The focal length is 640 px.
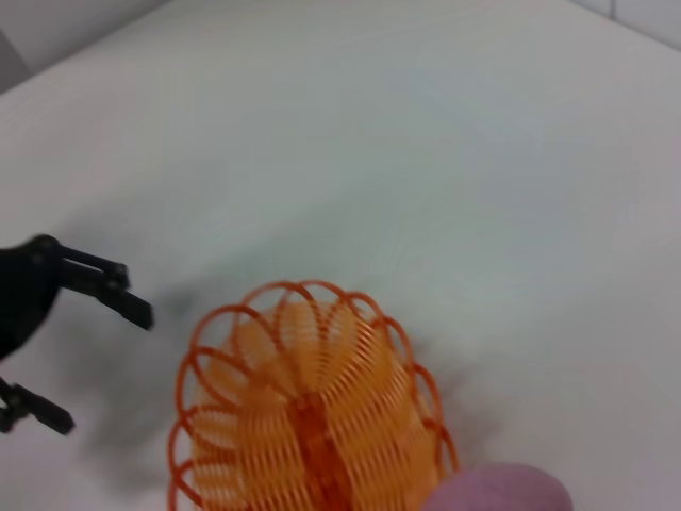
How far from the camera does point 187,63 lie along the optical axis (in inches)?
24.26

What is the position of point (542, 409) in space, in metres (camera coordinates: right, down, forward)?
(0.093, 0.073, 0.311)

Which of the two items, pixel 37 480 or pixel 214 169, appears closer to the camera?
pixel 37 480

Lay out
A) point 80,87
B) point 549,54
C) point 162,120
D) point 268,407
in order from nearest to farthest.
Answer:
point 268,407 < point 549,54 < point 162,120 < point 80,87

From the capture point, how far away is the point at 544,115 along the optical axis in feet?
1.446

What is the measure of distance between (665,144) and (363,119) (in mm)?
208

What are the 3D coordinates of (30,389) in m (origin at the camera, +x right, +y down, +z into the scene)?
(-0.198, 0.082, 0.406)

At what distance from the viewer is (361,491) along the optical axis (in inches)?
11.85

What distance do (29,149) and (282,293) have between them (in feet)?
1.104

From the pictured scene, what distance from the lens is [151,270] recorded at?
0.445 meters

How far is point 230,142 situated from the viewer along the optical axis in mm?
518

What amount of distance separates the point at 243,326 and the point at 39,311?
10.1cm

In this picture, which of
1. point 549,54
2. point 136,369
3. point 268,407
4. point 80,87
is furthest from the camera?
point 80,87

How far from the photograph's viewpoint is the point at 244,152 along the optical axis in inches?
19.84

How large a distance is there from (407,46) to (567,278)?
27.1 centimetres

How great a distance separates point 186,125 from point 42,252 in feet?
0.811

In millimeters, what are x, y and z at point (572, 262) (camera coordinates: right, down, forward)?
(125, 3, 359)

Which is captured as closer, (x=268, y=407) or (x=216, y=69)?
(x=268, y=407)

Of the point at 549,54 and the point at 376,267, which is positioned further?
the point at 549,54

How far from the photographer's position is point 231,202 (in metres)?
0.470

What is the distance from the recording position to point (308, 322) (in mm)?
350

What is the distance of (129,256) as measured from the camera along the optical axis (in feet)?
1.514

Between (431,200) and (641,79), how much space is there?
6.57 inches
